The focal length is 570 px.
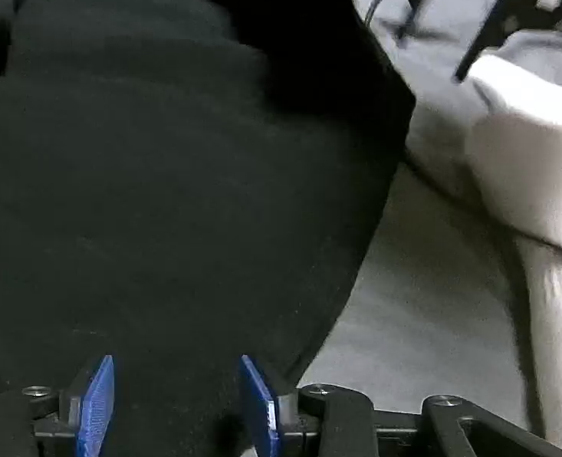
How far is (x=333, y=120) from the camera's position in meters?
0.301

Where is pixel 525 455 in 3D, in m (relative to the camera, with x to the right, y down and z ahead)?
(0.040, 0.035, 0.080)

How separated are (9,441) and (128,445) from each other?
87 mm

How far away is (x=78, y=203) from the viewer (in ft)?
0.713

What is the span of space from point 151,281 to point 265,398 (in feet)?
0.347

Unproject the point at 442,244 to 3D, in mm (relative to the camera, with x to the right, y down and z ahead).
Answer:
(78, 7, 269)

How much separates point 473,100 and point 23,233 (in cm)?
31.6

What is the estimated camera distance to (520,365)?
9.10 inches

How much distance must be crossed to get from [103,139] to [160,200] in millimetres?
43

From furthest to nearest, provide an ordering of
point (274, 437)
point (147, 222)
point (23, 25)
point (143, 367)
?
point (23, 25)
point (147, 222)
point (143, 367)
point (274, 437)

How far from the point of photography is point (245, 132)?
27.3 centimetres

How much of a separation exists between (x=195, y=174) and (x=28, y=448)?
0.590ft

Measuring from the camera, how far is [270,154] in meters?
0.268

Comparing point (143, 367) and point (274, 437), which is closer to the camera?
point (274, 437)

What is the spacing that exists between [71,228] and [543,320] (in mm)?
204

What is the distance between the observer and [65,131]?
0.241 meters

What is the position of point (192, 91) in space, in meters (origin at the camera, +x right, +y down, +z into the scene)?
(-0.044, -0.070, 0.283)

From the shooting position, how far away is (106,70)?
277 millimetres

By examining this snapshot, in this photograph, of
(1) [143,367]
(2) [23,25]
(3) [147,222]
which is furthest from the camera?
(2) [23,25]

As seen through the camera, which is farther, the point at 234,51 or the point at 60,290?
the point at 234,51

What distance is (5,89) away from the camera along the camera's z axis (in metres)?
0.248

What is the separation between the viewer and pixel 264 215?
0.241m

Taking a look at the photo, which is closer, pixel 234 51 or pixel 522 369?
pixel 522 369
